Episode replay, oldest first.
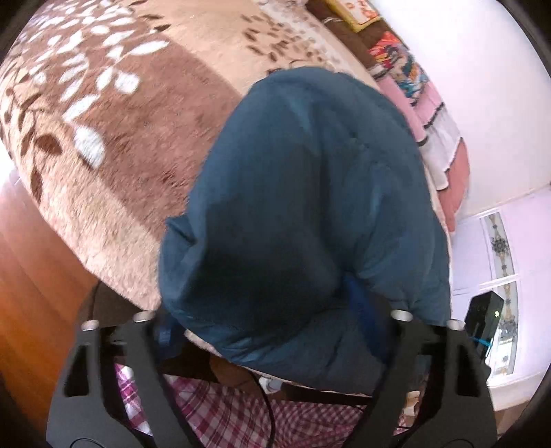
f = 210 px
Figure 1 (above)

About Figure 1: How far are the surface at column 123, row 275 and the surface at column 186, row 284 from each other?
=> About 63 millimetres.
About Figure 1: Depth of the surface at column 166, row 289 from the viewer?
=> About 68 millimetres.
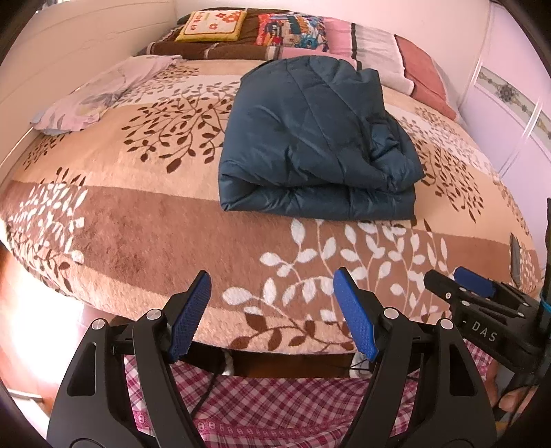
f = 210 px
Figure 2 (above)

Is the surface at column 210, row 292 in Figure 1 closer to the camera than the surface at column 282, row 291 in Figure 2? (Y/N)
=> Y.
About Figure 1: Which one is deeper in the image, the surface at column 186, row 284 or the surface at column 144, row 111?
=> The surface at column 144, row 111.
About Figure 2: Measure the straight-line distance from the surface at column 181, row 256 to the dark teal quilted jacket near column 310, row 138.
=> About 201 millimetres.
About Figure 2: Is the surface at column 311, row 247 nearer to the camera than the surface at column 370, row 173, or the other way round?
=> The surface at column 370, row 173.
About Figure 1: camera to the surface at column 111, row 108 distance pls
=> About 97 millimetres.
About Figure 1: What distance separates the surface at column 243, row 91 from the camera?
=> About 167 millimetres.
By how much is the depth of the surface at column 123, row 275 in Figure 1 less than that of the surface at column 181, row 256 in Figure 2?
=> 137 millimetres.
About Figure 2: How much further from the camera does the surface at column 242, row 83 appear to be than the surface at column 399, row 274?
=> About 66 millimetres.
